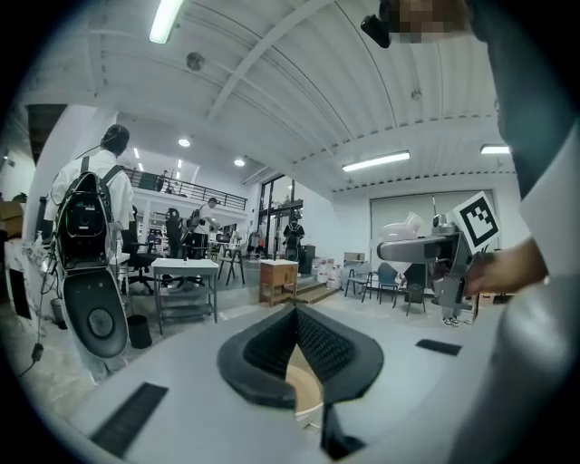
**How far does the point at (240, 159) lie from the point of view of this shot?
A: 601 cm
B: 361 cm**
A

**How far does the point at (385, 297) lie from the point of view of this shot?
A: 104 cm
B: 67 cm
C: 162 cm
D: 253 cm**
D

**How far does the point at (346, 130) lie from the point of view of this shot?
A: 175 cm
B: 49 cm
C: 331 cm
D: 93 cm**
A

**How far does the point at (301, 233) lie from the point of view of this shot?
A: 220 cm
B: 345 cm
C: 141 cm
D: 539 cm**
B

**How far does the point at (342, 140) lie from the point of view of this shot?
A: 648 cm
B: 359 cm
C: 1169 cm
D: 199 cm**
D

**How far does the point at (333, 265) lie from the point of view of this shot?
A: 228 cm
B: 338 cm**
B

